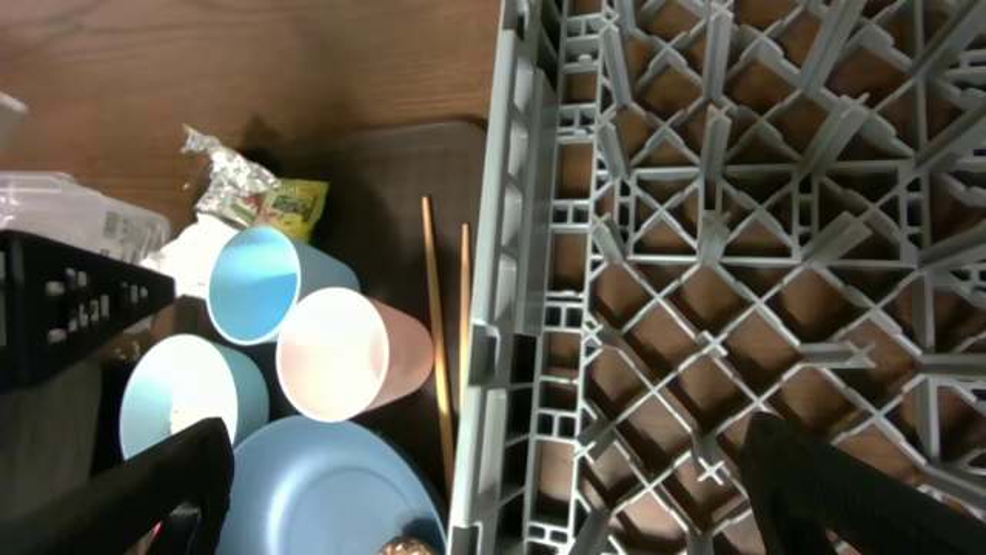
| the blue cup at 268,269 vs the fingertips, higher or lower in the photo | higher |
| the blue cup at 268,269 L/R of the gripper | left |
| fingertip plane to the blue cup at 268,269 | 0.25 m |
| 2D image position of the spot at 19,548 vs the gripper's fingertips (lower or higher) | lower |
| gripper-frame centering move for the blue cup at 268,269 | left 0.16 m; down 0.07 m |
